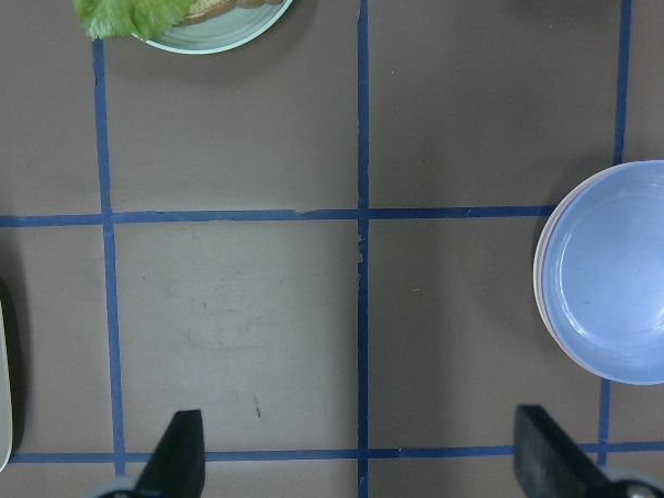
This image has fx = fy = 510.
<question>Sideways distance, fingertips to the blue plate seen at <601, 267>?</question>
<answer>257 mm to the right.</answer>
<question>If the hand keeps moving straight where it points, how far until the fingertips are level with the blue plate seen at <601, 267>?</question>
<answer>326 mm.</answer>
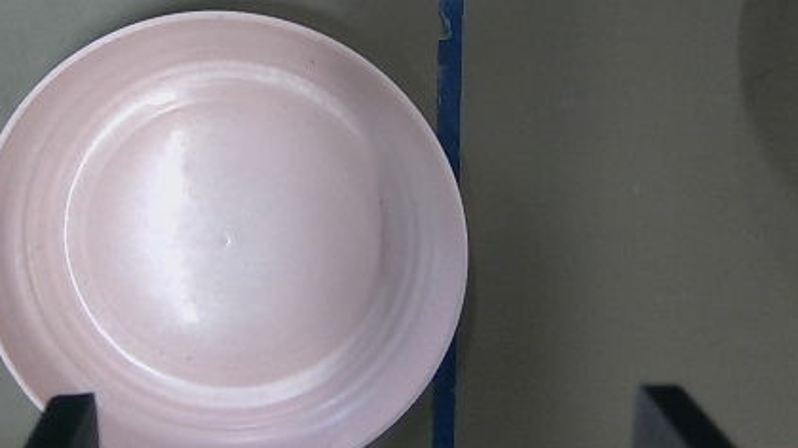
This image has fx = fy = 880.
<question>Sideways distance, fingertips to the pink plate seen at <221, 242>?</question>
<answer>45 mm to the left.</answer>
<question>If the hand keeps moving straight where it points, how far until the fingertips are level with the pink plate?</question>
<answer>221 mm.</answer>
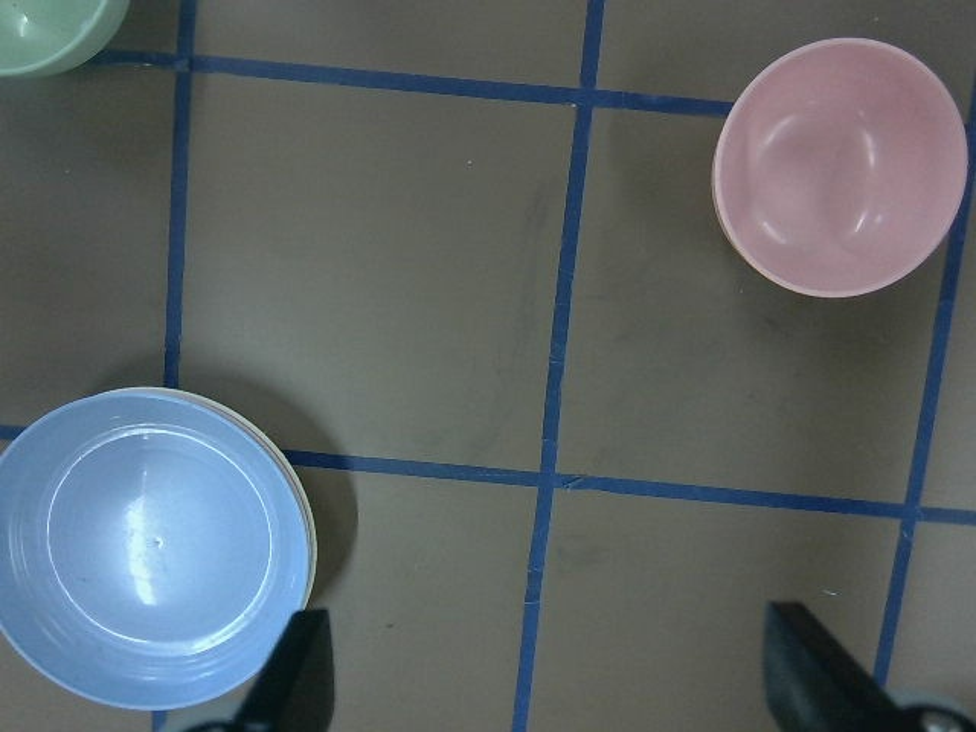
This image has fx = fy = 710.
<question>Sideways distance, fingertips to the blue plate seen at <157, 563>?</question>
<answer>231 mm to the left.</answer>
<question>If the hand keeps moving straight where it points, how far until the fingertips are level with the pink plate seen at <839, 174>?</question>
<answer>282 mm.</answer>
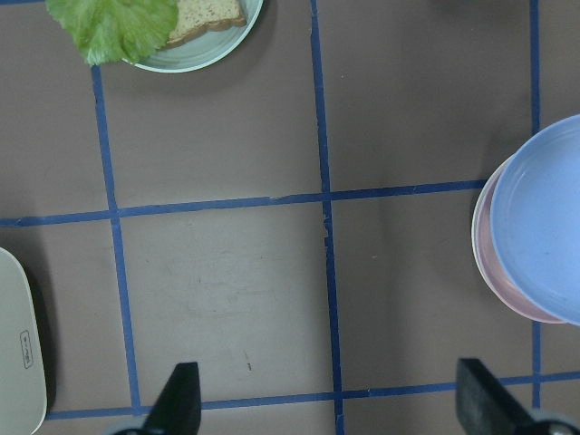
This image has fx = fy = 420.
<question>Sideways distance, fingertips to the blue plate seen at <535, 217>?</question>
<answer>259 mm to the right.</answer>
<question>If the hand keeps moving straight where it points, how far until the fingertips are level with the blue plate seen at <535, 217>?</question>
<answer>320 mm.</answer>
